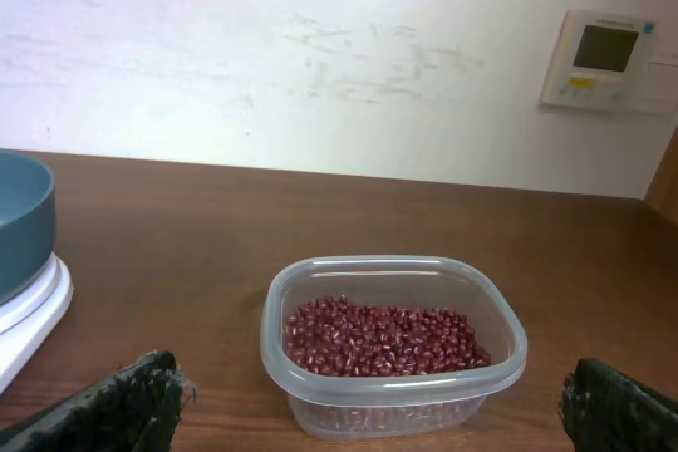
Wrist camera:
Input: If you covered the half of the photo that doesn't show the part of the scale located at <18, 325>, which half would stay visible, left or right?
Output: left
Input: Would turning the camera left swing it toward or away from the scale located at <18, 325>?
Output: toward
